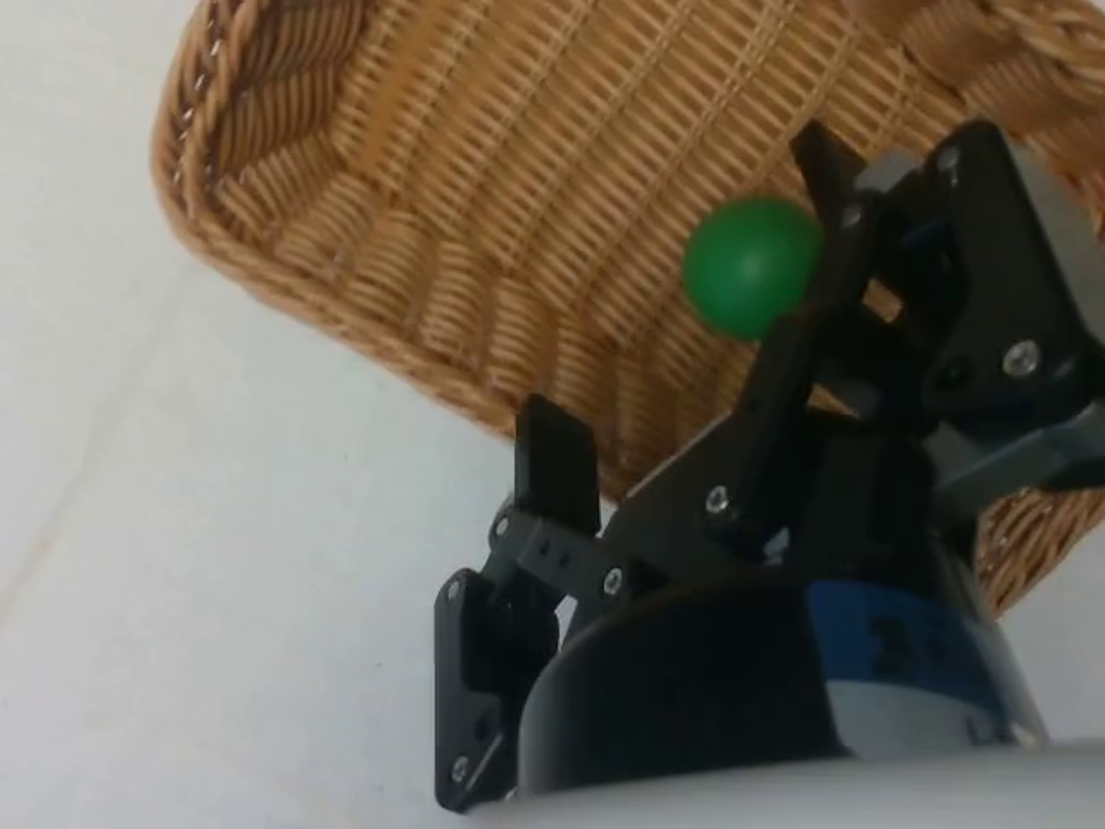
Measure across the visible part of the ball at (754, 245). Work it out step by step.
True size ≈ 4.5 cm
Edges: (716, 332), (777, 197)
Size in the image = √((777 - 716)² + (332 - 197)²) = 148 px
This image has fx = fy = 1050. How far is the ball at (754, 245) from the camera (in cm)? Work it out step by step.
Depth = focal length · true size / size in the image = 1050 · 4.5 / 148 = 31.9 cm
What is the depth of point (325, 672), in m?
0.46
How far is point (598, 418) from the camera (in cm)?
34.1
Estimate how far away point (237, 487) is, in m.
0.42
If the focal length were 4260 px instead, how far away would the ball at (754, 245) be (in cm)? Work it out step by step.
Depth = focal length · true size / size in the image = 4260 · 4.5 / 148 = 129.5 cm
